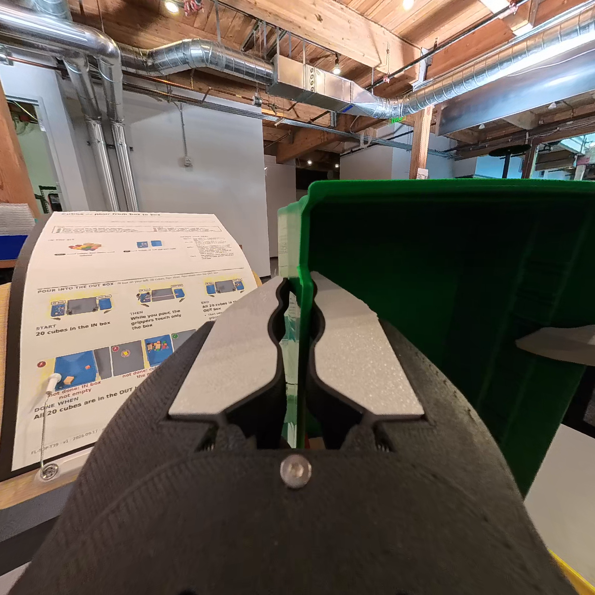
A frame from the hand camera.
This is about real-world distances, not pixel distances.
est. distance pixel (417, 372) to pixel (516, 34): 468.8 cm
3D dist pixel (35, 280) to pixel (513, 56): 440.2 cm
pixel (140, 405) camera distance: 6.5 cm
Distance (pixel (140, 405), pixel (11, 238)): 160.2 cm
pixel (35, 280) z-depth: 30.7 cm
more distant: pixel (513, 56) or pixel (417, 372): pixel (513, 56)
